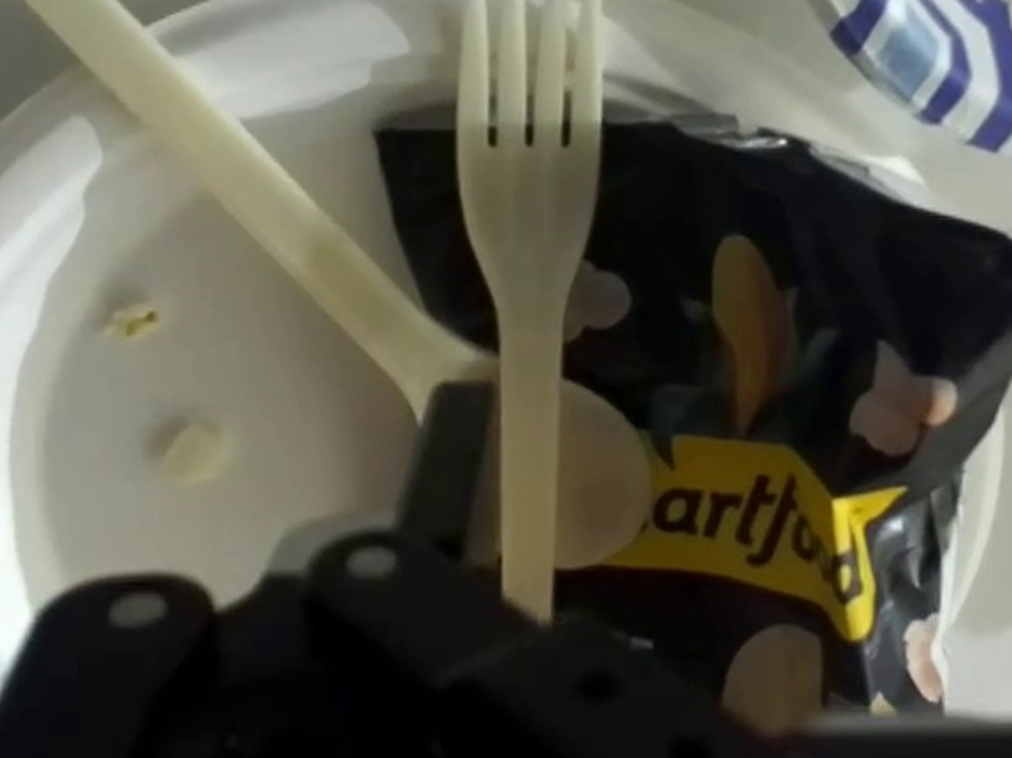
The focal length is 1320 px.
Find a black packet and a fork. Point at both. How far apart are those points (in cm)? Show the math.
Black packet: pixel (800, 310), depth ≈ 22.3 cm
Fork: pixel (528, 89), depth ≈ 22.5 cm
Offset across the image ≈ 5.9 cm
Depth offset = 22.5 - 22.3 = 0.2 cm
Straight-line distance = √(offset across the image² + depth offset²) = √(5.9² + 0.2²) = 5.9 cm
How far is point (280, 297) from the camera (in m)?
0.254
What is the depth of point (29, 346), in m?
0.247
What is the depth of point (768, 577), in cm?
23.9
